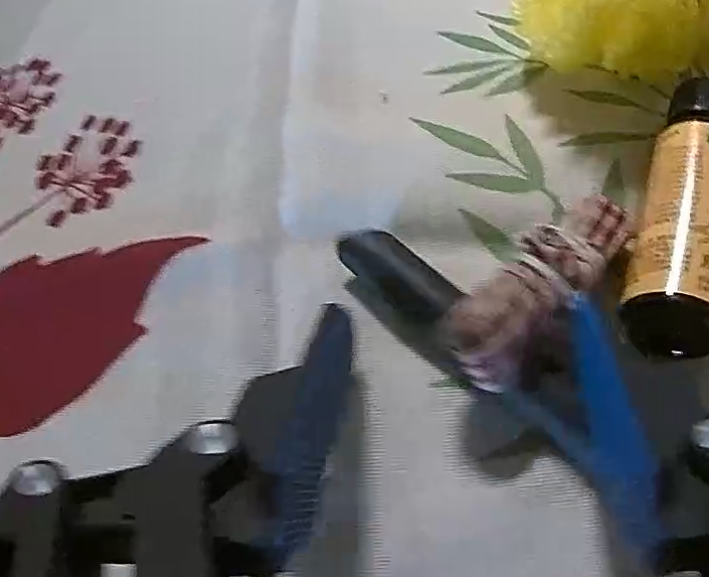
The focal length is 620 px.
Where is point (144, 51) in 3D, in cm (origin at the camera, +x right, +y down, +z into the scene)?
(-8.0, -8.2, 20.6)

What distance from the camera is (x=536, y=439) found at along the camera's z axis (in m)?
0.12

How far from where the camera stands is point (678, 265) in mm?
108

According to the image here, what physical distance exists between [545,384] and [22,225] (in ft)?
0.51

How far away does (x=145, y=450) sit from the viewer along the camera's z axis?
0.434 feet

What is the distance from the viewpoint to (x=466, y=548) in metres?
0.11

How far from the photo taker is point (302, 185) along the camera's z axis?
162 millimetres

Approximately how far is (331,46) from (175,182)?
6.7cm

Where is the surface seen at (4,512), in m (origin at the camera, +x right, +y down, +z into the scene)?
(-0.048, 0.032, 0.070)

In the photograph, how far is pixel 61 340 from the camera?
0.494 feet

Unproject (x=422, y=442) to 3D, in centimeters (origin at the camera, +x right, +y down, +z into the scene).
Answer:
(1.3, 3.2, 12.4)

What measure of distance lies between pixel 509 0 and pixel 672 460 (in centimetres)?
16.7

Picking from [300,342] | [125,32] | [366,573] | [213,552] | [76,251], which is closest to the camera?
[213,552]

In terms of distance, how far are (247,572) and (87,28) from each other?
0.23 m

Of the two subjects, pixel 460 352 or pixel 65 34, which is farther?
pixel 65 34

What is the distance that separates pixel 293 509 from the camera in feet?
0.26

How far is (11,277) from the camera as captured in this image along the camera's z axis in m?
0.16

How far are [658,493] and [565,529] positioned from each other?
45 millimetres

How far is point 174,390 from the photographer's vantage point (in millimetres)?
139

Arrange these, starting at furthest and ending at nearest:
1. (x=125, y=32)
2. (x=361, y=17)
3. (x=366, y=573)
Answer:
1. (x=125, y=32)
2. (x=361, y=17)
3. (x=366, y=573)

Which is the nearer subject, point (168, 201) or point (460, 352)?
point (460, 352)

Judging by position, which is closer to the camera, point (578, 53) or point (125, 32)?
point (578, 53)

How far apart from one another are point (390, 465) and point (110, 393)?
6.9cm
